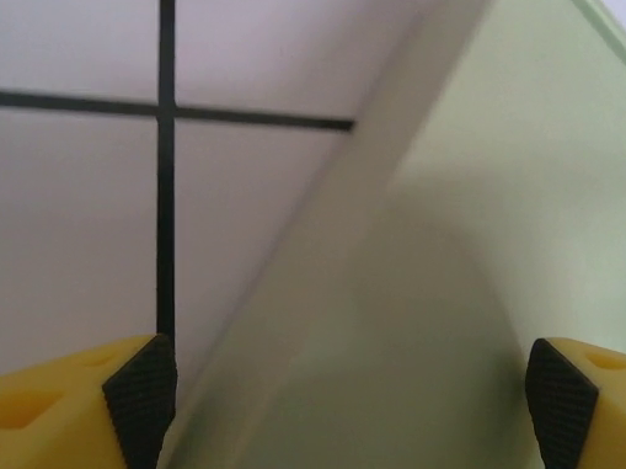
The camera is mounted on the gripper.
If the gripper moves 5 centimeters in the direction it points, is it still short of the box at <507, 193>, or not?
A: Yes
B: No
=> B
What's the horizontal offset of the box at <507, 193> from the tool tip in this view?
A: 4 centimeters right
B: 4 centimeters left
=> A
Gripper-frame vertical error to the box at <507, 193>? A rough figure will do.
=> 2 centimeters up
